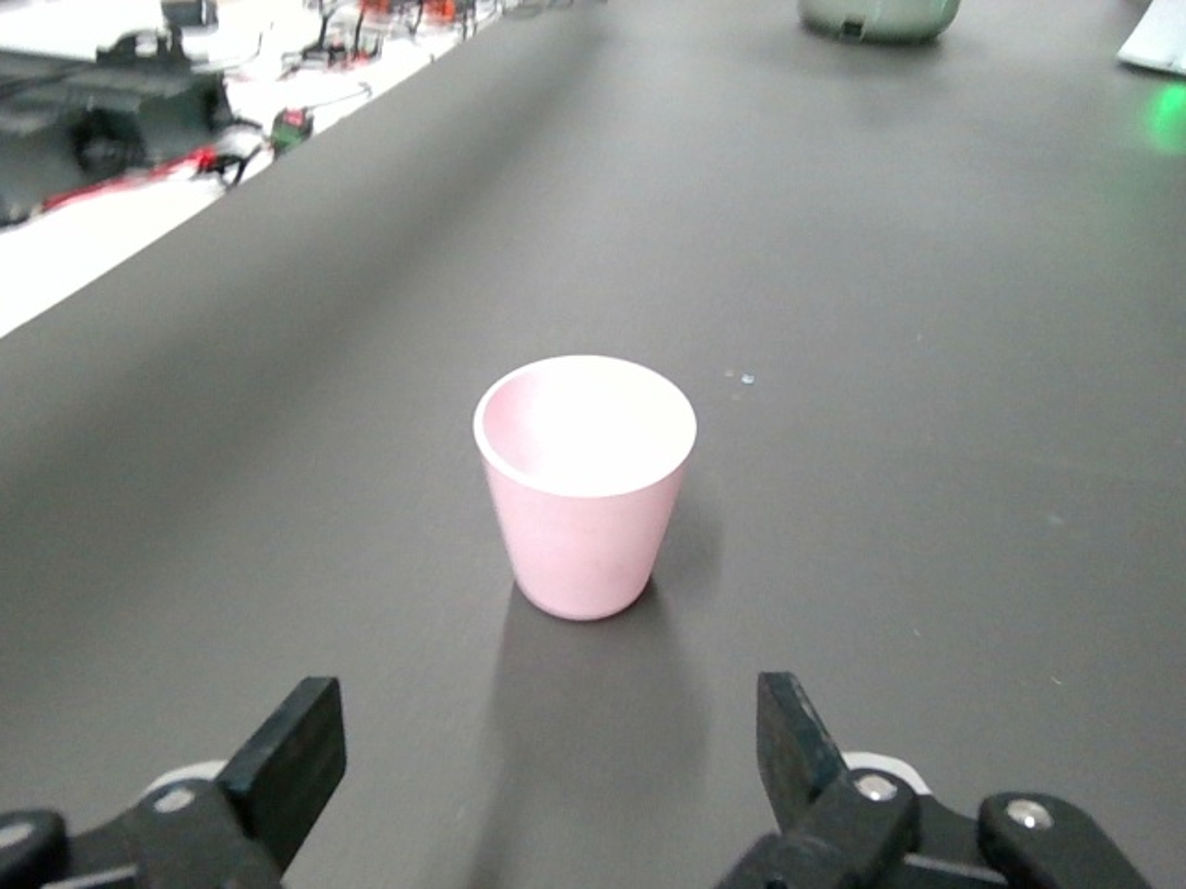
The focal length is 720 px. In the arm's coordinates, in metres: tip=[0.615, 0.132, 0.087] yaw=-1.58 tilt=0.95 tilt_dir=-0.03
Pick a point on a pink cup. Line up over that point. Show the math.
Pink cup: pixel (586, 436)
Where the gripper would land: (563, 858)
Offset right in the picture ≈ 0.007 m
Offset up in the picture ≈ 0.140 m
Picture right, in the arm's axes = (cos(yaw), sin(yaw)) = (cos(-1.58), sin(-1.58)) = (-0.009, -1.000)
Picture up, in the arm's axes = (-sin(yaw), cos(yaw)) = (1.000, -0.009)
Move = offset right * picture right + offset up * picture up = 0.007 * (-0.009, -1.000) + 0.140 * (1.000, -0.009) = (0.140, -0.008) m
Target = tip + move = (0.615, 0.132) + (0.140, -0.008) = (0.755, 0.124) m
Distance to move = sqrt(0.140^2 + (-0.008)^2) = 0.140 m
Lined up to begin with (within 0.02 m)? 0.140 >= 0.02, so no
